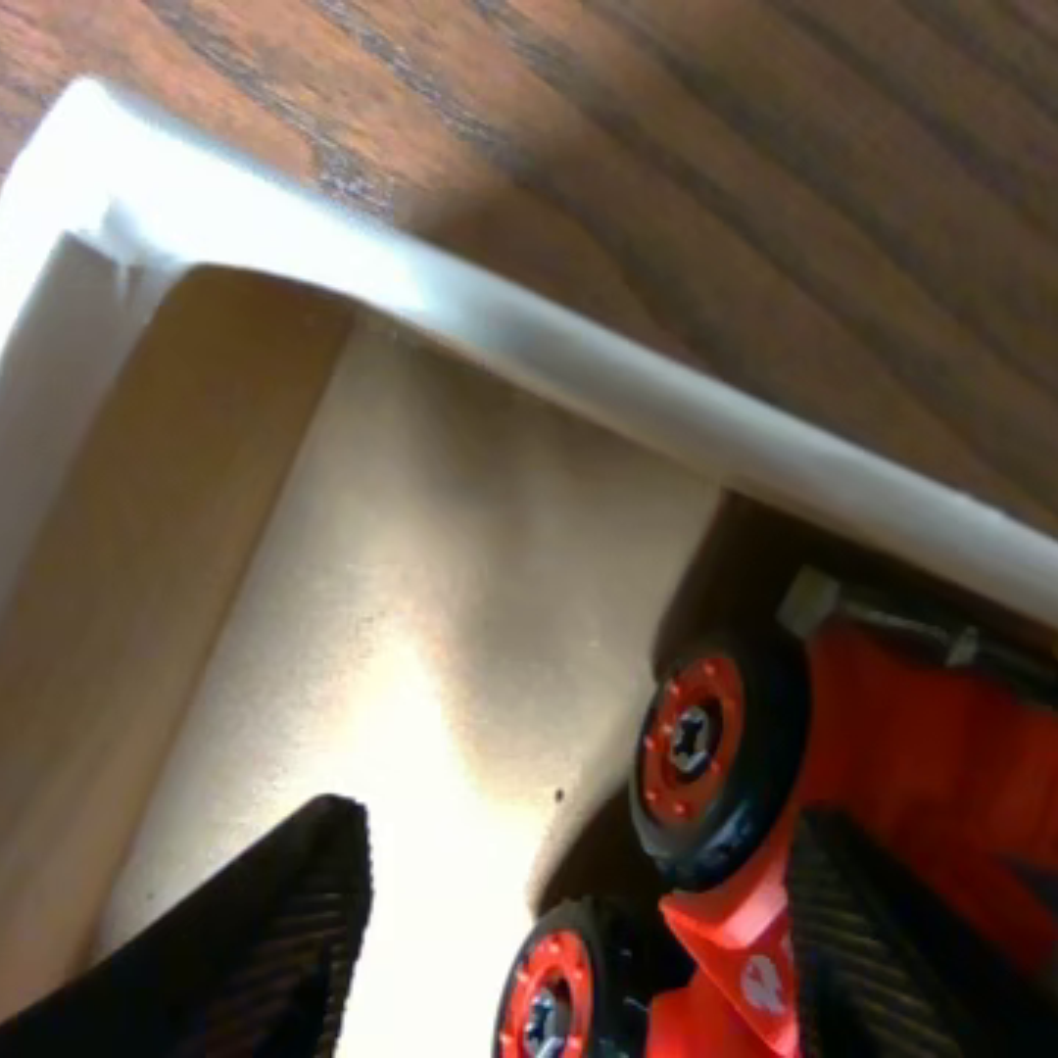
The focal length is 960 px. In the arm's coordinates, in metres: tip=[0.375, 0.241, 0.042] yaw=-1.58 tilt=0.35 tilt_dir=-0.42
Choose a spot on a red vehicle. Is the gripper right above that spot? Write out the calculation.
Red vehicle: pixel (912, 724)
Where the gripper would land: (525, 718)
Error right in the picture ≈ 0.036 m
Error up in the picture ≈ 0.013 m
Picture right, in the arm's axes = (cos(yaw), sin(yaw)) = (cos(-1.58), sin(-1.58)) = (-0.009, -1.000)
Picture up, in the arm's axes = (-sin(yaw), cos(yaw)) = (1.000, -0.009)
Move = error right × picture right + error up × picture up = 0.036 × (-0.009, -1.000) + 0.013 × (1.000, -0.009) = (0.013, -0.036) m
Goal = tip + move = (0.375, 0.241) + (0.013, -0.036) = (0.388, 0.205) m
Distance to move = √(0.013² + (-0.036)²) = 0.038 m
Lined up (within 0.02 m)? 0.038 ≥ 0.02, so no
